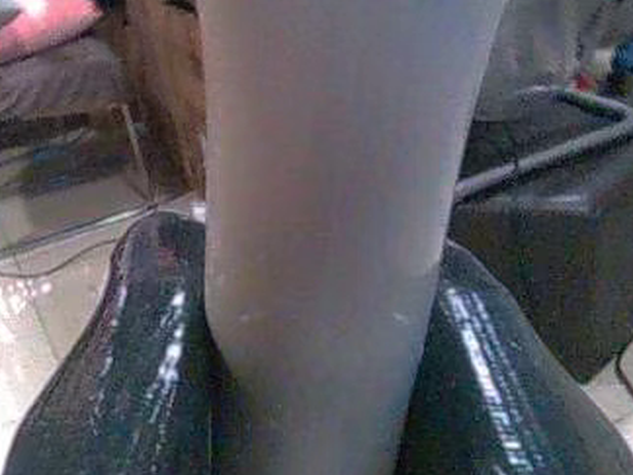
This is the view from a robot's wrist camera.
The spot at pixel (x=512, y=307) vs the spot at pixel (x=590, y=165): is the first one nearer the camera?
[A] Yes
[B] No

A

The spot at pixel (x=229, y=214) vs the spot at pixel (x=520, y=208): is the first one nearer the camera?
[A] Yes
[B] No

A

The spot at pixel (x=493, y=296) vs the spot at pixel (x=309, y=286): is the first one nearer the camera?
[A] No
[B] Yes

A

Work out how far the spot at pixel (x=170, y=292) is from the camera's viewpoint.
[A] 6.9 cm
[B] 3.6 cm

A

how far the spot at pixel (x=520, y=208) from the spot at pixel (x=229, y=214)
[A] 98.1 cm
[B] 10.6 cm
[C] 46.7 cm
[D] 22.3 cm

A

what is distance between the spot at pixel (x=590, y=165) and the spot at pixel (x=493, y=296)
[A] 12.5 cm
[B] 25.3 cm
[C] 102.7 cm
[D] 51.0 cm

C

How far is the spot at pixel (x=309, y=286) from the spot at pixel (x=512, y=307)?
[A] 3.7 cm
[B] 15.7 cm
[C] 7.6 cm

A

